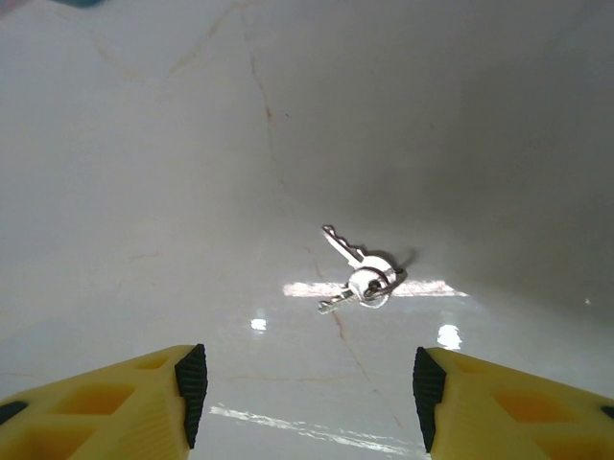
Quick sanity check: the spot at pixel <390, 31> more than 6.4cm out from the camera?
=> Yes
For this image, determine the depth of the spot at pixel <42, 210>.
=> Roughly 20.4cm
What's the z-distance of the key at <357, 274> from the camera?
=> Roughly 12.7cm
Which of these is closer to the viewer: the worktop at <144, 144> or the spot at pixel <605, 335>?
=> The spot at pixel <605, 335>
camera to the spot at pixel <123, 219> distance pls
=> Roughly 17.5cm
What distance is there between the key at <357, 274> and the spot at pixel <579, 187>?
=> Roughly 6.6cm
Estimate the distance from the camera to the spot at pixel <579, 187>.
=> Roughly 9.3cm
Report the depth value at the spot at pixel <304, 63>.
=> Roughly 11.5cm
